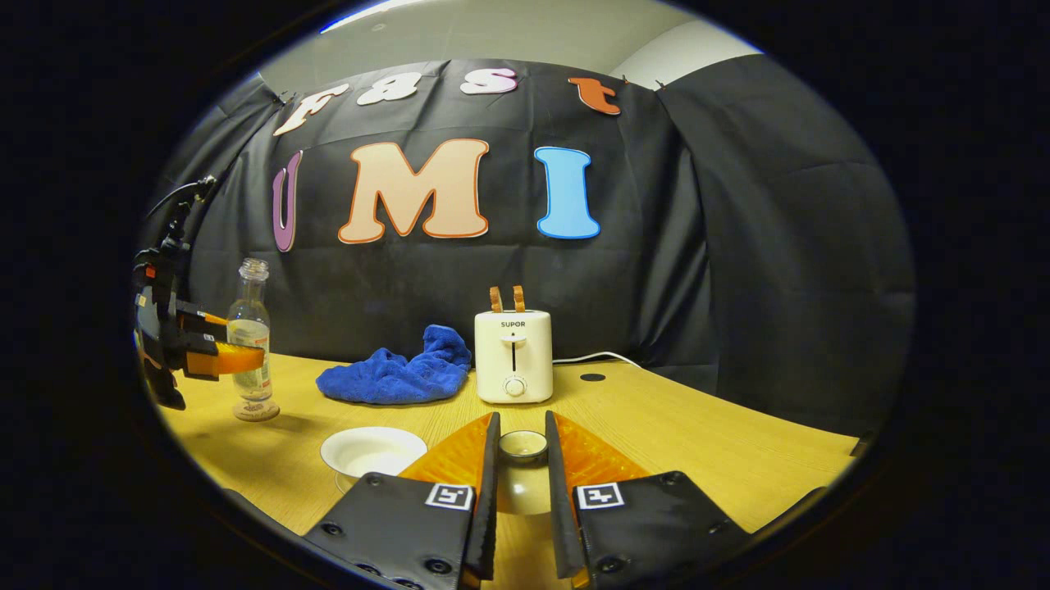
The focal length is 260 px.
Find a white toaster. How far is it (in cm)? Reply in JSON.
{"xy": [512, 333], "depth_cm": 41.2}
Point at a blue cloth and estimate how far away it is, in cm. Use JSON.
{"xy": [384, 379], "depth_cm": 40.7}
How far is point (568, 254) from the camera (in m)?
0.664
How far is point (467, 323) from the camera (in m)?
0.648
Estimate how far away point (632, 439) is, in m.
0.263
